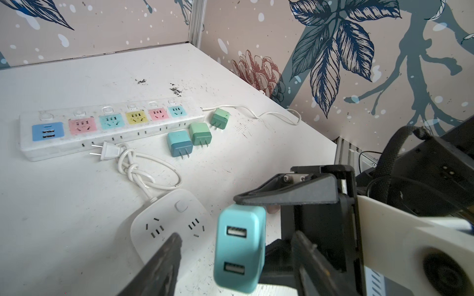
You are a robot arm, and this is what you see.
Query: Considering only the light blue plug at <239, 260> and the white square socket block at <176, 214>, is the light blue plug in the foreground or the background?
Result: the foreground
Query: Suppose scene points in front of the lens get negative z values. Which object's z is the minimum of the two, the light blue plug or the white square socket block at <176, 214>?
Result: the white square socket block
